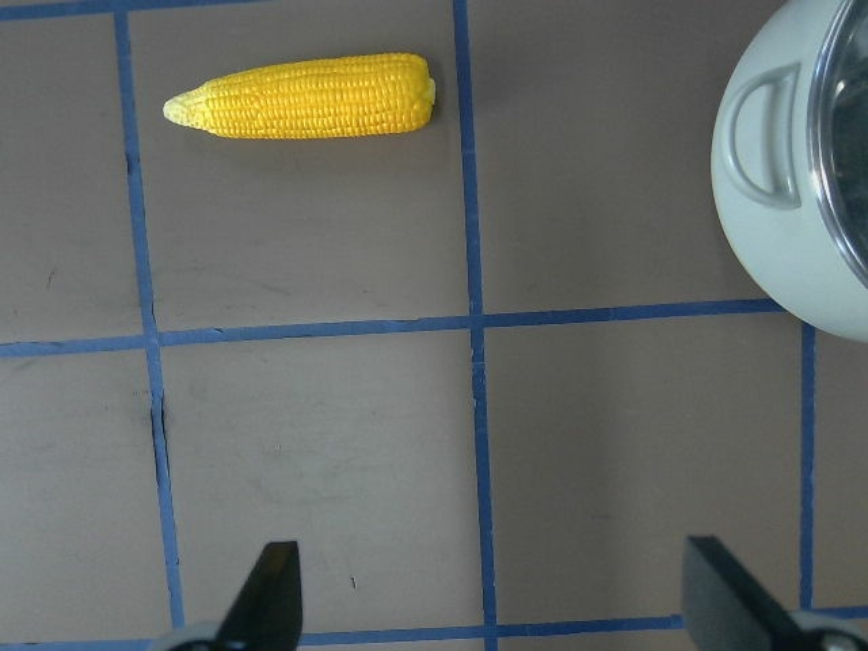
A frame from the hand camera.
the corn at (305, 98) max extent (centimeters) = 18.9
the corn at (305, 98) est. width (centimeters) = 4.8
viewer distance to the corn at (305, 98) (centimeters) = 40.5
